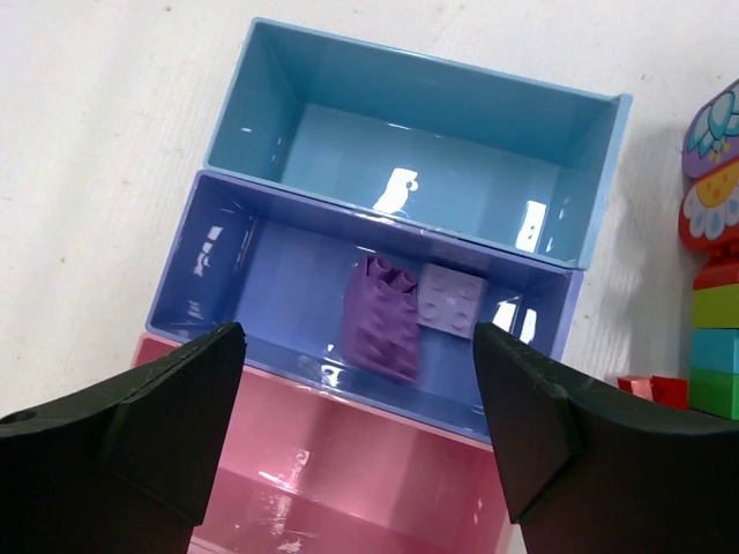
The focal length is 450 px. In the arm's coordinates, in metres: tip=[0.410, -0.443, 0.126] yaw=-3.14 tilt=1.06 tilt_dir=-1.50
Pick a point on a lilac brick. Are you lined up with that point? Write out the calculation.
Lilac brick: pixel (453, 298)
Where the gripper would land if lowered straight down: (379, 341)
Offset right in the picture ≈ 0.037 m
Offset up in the picture ≈ 0.022 m
Picture right, in the arm's axes = (cos(yaw), sin(yaw)) = (cos(-3.14), sin(-3.14)) = (-1.000, -0.002)
Picture up, in the arm's axes = (-sin(yaw), cos(yaw)) = (0.002, -1.000)
Move = offset right × picture right + offset up × picture up = 0.037 × (-1.000, -0.002) + 0.022 × (0.002, -1.000) = (-0.037, -0.022) m
Goal = tip + move = (0.410, -0.443) + (-0.037, -0.022) = (0.373, -0.465) m
Distance to move = √((-0.037)² + (-0.022)²) = 0.043 m
Lined up (within 0.02 m)? 0.043 ≥ 0.02, so no
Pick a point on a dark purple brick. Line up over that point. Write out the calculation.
Dark purple brick: pixel (383, 312)
Where the gripper would land if lowered straight down: (379, 341)
Offset right in the picture ≈ 0.002 m
Offset up in the picture ≈ 0.014 m
Picture right, in the arm's axes = (cos(yaw), sin(yaw)) = (cos(-3.14), sin(-3.14)) = (-1.000, -0.002)
Picture up, in the arm's axes = (-sin(yaw), cos(yaw)) = (0.002, -1.000)
Move = offset right × picture right + offset up × picture up = 0.002 × (-1.000, -0.002) + 0.014 × (0.002, -1.000) = (-0.002, -0.014) m
Goal = tip + move = (0.410, -0.443) + (-0.002, -0.014) = (0.408, -0.457) m
Distance to move = √((-0.002)² + (-0.014)²) = 0.014 m
Lined up already (within 0.02 m)? 0.014 < 0.02, so yes
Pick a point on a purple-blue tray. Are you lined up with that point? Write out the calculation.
Purple-blue tray: pixel (219, 271)
Where the gripper would land if lowered straight down: (379, 341)
Offset right in the picture ≈ -0.083 m
Offset up in the picture ≈ 0.036 m
Picture right, in the arm's axes = (cos(yaw), sin(yaw)) = (cos(-3.14), sin(-3.14)) = (-1.000, -0.002)
Picture up, in the arm's axes = (-sin(yaw), cos(yaw)) = (0.002, -1.000)
Move = offset right × picture right + offset up × picture up = -0.083 × (-1.000, -0.002) + 0.036 × (0.002, -1.000) = (0.083, -0.036) m
Goal = tip + move = (0.410, -0.443) + (0.083, -0.036) = (0.493, -0.479) m
Distance to move = √(0.083² + (-0.036)²) = 0.090 m
Lined up (within 0.02 m)? 0.090 ≥ 0.02, so no
